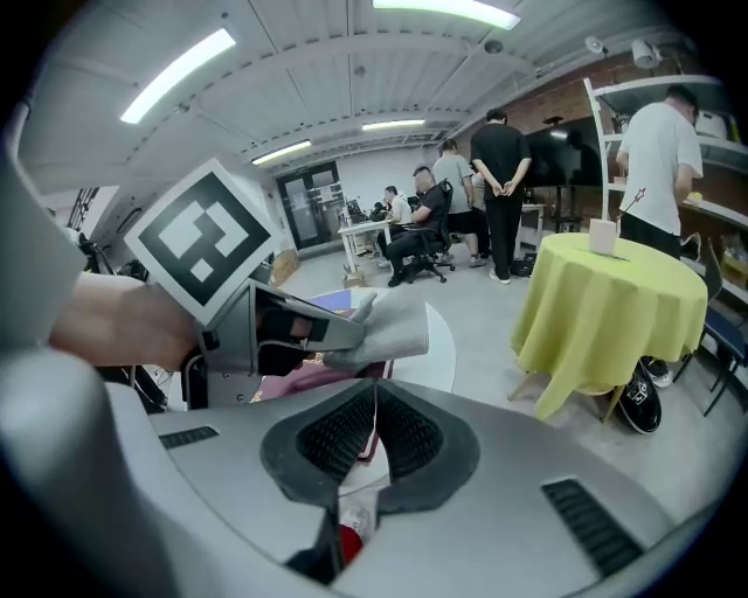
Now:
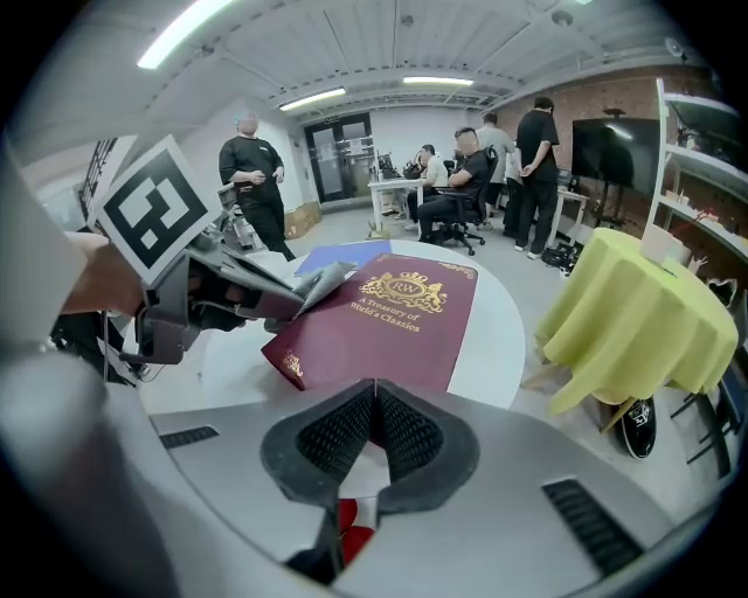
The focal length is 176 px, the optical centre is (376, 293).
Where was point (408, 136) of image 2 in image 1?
[372, 179]
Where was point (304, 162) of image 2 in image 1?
[279, 212]
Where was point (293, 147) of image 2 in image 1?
[268, 198]
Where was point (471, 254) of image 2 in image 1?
[443, 281]
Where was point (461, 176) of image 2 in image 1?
[421, 212]
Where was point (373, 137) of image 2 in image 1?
[341, 183]
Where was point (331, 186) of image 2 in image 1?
[306, 232]
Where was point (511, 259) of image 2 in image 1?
[479, 281]
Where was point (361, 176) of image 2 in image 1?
[333, 221]
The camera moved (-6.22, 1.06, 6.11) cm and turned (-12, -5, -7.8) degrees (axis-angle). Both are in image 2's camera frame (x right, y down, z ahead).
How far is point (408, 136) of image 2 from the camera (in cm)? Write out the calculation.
Match in image 1: (372, 179)
Lens distortion: too large to triangulate
Estimated depth ≈ 357.0 cm
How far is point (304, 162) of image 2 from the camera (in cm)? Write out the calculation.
Match in image 1: (279, 212)
Lens distortion: too large to triangulate
Estimated depth ≈ 400.6 cm
